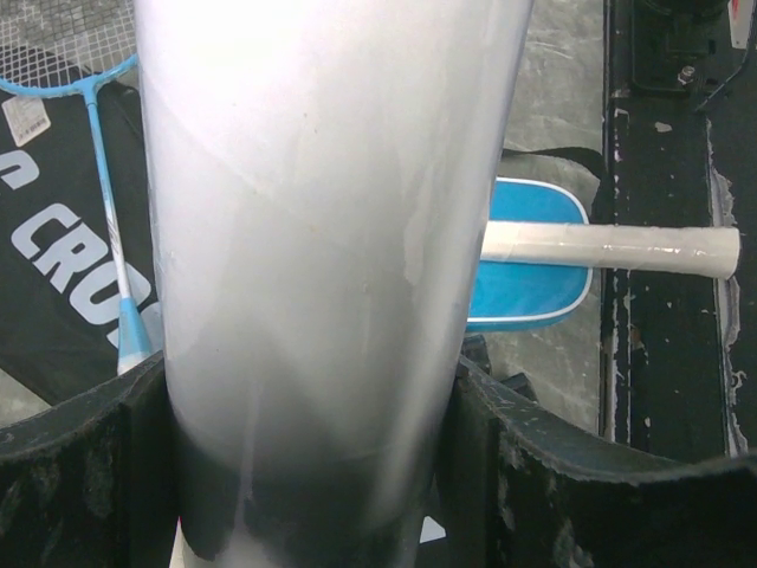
Operator: To get the white tube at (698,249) more centred, should the arm rotate the camera a bit right?
Robot: yes
Operator: Would a leftward sideways sweep of the gripper, in the camera's view, be the direction that could clip the white tube?
Robot: no
